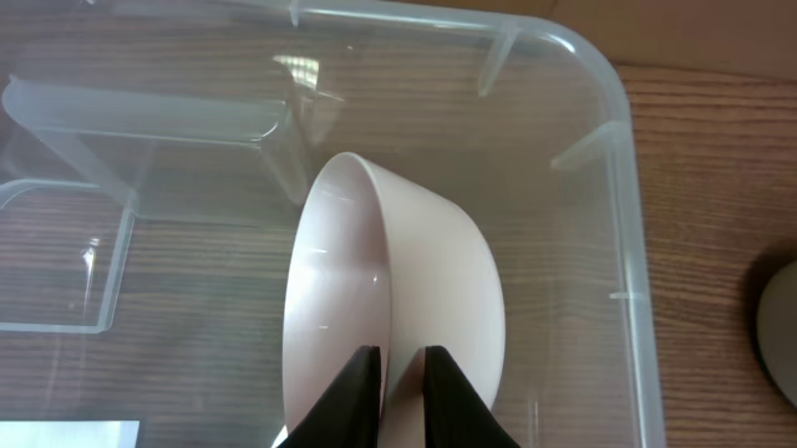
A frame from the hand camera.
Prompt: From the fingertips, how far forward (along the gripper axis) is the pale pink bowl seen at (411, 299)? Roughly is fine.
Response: Around 0.01 meters to go.

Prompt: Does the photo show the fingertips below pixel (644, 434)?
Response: No.

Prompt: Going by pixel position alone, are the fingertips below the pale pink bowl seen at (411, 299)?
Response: Yes.

